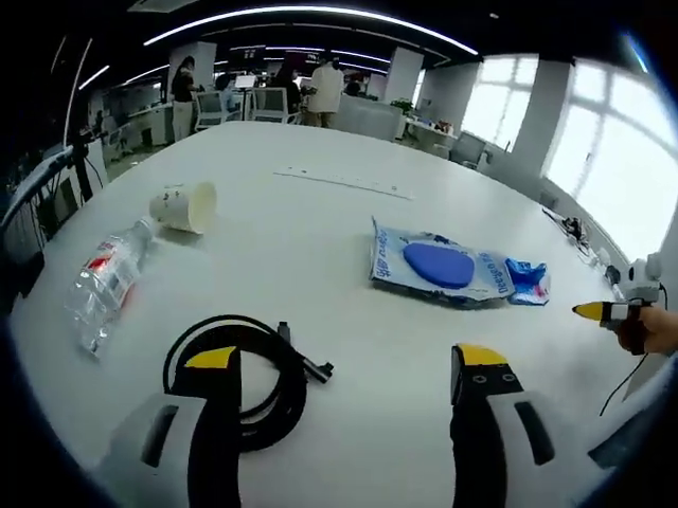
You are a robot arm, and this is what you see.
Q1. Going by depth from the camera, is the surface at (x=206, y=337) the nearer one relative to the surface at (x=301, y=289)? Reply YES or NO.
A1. YES

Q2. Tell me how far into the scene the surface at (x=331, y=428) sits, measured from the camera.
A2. That's 0.124m.

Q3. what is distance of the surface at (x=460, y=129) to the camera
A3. That's 3.549m.

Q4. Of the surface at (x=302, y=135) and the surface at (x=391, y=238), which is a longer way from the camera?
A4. Farther: the surface at (x=302, y=135)

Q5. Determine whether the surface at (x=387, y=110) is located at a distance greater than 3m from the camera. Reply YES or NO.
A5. NO

